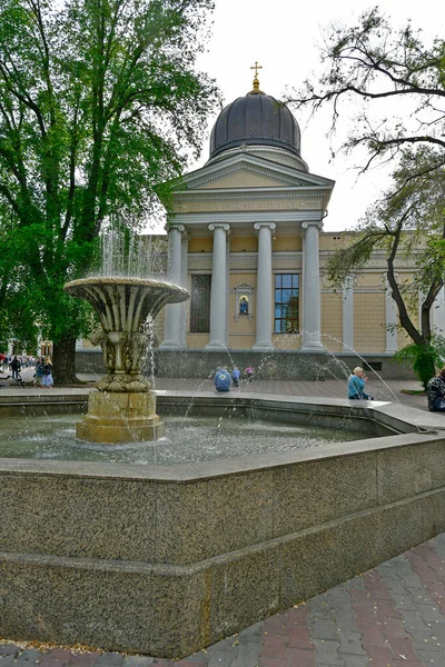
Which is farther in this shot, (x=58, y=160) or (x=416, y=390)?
(x=416, y=390)

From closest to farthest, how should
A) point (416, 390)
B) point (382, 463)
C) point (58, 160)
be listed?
point (382, 463), point (58, 160), point (416, 390)

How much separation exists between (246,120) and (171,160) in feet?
73.6

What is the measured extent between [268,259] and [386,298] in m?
9.42

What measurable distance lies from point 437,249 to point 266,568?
395 inches

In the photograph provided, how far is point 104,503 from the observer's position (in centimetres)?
262

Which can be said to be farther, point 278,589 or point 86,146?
point 86,146

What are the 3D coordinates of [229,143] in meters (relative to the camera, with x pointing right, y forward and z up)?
(0.58, 37.88, 15.11)

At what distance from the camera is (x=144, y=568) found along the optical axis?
8.29 ft

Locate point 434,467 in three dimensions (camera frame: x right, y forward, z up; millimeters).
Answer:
(1957, 4391, -1238)

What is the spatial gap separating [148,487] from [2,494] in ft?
2.74

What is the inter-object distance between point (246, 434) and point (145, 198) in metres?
13.7

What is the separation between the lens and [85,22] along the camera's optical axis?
15727 mm

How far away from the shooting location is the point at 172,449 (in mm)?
5320

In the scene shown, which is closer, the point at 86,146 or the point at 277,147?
the point at 86,146

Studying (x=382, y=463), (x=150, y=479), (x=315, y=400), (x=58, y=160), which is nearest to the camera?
(x=150, y=479)

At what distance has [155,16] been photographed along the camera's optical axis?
1600cm

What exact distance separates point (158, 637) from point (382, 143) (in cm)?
1392

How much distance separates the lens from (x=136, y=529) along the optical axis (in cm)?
260

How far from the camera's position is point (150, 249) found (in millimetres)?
33031

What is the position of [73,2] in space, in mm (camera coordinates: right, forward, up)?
(-4892, 15664, 10902)

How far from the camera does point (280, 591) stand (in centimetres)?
295

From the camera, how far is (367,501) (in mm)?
3629
